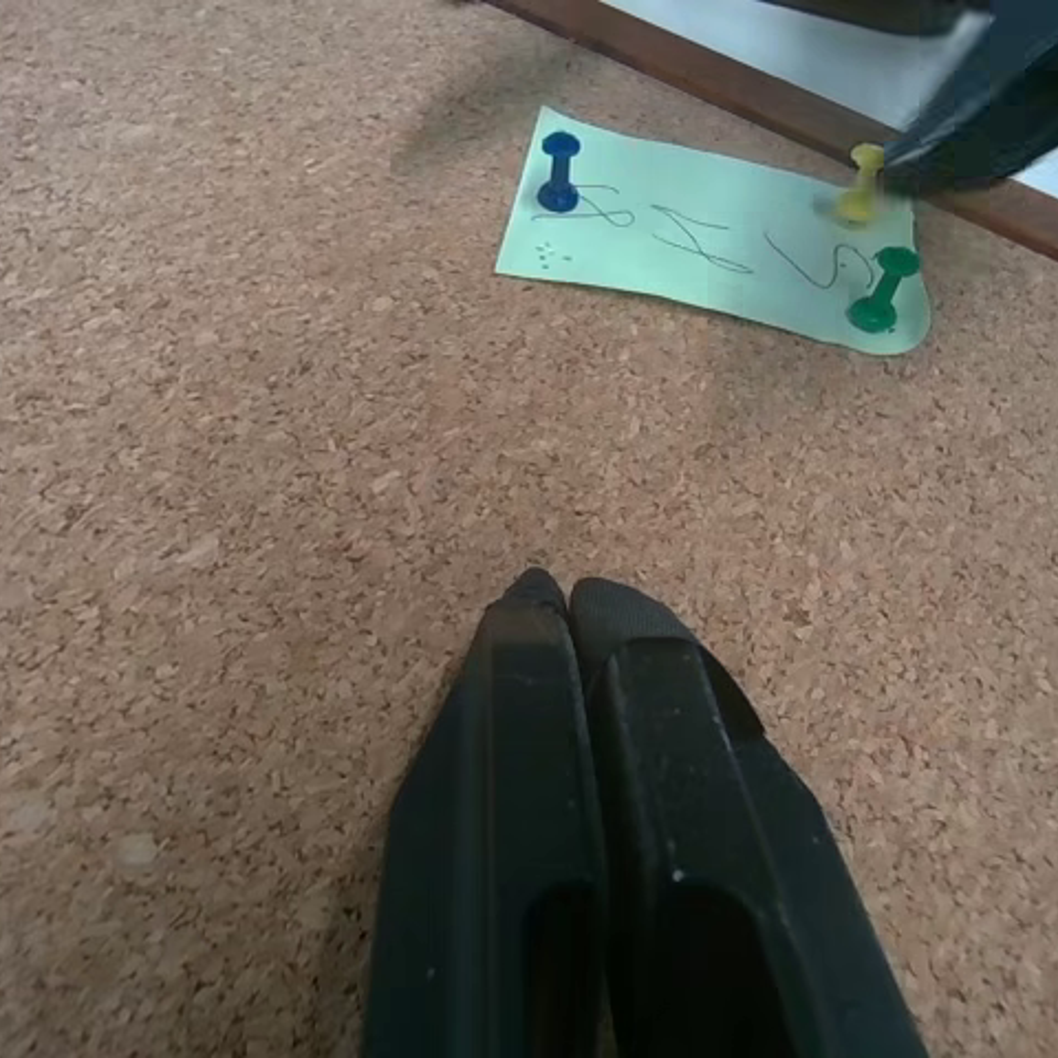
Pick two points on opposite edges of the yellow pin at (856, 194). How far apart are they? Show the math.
True size ≈ 1.5 cm
Endpoints: (851, 224), (867, 144)
Size in pixels = √((867 − 851)² + (224 − 144)²) = 82 px
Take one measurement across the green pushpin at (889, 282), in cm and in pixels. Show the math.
True size ≈ 1.4 cm
Endpoints: (865, 329), (907, 249)
Size in pixels = √((907 − 865)² + (329 − 249)²) = 90 px
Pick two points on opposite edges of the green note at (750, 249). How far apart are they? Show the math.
True size ≈ 7.6 cm
Endpoints: (518, 189), (926, 295)
Size in pixels = √((926 − 518)² + (295 − 189)²) = 422 px
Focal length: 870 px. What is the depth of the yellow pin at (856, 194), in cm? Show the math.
Depth = focal length × true size / size in pixels = 870 × 1.5 / 82 = 15.9 cm
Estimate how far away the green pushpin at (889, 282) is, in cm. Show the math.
Depth = focal length × true size / size in pixels = 870 × 1.4 / 90 = 13.5 cm
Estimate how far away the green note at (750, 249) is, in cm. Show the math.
Depth = focal length × true size / size in pixels = 870 × 7.6 / 422 = 15.7 cm
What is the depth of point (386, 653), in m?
0.101
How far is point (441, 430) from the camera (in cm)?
12.3
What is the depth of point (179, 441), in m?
0.116
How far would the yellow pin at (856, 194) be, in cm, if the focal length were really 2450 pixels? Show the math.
Depth = focal length × true size / size in pixels = 2450 × 1.5 / 82 = 44.8 cm
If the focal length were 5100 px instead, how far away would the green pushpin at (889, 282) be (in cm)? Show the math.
Depth = focal length × true size / size in pixels = 5100 × 1.4 / 90 = 79.3 cm
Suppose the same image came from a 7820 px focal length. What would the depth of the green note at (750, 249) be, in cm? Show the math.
Depth = focal length × true size / size in pixels = 7820 × 7.6 / 422 = 140.8 cm
